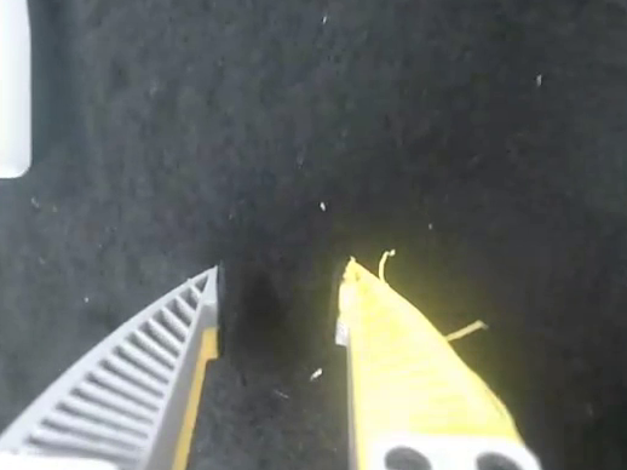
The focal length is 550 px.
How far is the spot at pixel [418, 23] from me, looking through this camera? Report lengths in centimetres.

Roughly 12.8 centimetres.

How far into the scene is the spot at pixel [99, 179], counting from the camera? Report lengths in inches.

The spot at pixel [99, 179] sits about 4.9 inches away.

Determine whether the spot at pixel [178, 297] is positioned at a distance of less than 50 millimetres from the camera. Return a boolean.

false

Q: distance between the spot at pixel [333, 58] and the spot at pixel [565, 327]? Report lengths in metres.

~0.084 metres

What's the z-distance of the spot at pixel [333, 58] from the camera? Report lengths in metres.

The depth is 0.128 metres.

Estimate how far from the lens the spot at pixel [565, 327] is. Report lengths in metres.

I'd estimate 0.137 metres.

